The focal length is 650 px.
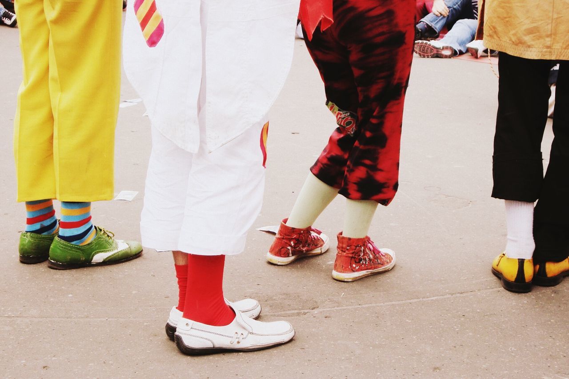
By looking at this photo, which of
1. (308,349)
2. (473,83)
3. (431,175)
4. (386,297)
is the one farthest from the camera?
(473,83)

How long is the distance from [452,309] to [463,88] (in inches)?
160

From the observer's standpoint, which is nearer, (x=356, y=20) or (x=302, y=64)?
(x=356, y=20)

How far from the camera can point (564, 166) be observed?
2287 millimetres

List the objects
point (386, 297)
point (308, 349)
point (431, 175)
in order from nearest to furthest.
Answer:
point (308, 349) → point (386, 297) → point (431, 175)

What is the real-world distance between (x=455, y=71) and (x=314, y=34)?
4788 millimetres

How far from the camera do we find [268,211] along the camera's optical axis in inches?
120

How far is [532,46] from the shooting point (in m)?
2.15

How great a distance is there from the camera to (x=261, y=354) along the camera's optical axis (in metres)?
1.92

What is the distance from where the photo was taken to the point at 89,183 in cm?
233

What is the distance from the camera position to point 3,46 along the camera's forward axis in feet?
23.1

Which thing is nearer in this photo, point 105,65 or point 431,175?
point 105,65

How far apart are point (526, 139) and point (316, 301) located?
3.03ft

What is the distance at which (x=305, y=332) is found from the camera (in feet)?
6.69

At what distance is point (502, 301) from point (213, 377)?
3.54 ft

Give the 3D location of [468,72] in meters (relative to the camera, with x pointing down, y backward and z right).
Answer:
(-1.20, -6.65, 1.88)

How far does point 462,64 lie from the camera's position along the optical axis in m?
7.14

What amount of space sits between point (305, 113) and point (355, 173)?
8.69ft

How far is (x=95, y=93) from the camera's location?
2.26m

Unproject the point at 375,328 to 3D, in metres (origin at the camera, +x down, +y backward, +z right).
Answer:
(0.44, -2.07, 0.29)

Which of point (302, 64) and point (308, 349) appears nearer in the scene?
point (308, 349)

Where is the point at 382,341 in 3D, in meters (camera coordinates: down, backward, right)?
(0.47, -2.00, 0.30)

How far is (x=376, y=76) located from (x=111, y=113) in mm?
939
